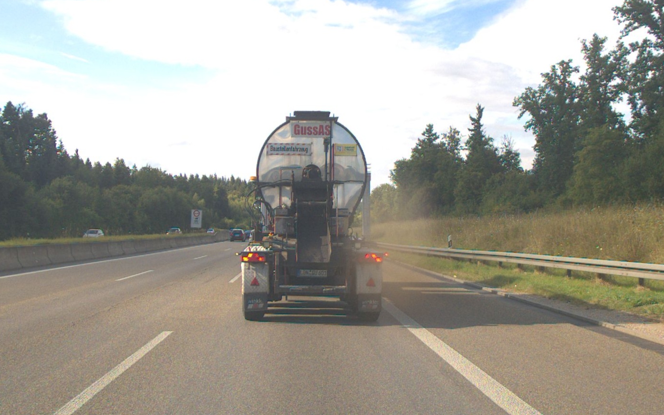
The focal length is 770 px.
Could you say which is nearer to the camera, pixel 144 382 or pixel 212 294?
pixel 144 382

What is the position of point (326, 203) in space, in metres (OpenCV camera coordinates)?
(-0.11, -0.07, 13.50)

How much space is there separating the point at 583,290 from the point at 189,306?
29.4 ft

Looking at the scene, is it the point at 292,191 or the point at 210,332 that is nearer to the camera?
the point at 210,332

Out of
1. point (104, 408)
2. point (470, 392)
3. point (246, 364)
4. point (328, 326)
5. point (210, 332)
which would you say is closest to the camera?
point (104, 408)

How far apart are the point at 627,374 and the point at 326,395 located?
3.70m

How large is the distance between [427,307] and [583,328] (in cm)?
396

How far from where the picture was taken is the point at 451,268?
96.5ft

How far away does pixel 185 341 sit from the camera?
10725 millimetres

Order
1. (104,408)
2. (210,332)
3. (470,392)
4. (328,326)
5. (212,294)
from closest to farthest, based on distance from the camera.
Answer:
(104,408) < (470,392) < (210,332) < (328,326) < (212,294)

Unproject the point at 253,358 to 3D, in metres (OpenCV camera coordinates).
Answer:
(-0.95, 1.74, 9.24)

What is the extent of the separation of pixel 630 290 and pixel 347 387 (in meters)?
10.8

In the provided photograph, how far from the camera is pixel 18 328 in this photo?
456 inches

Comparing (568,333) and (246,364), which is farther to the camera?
(568,333)

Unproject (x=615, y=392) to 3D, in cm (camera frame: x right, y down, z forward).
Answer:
(280, 174, 766)

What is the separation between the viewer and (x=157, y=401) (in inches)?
273

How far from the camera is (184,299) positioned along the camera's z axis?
17.1 m

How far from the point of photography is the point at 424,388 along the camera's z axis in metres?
7.61

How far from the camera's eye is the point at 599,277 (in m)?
19.1

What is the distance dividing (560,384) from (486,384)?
751mm

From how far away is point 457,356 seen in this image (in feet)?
31.5

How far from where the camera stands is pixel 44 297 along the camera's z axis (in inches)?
673

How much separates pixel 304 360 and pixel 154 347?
7.17 ft
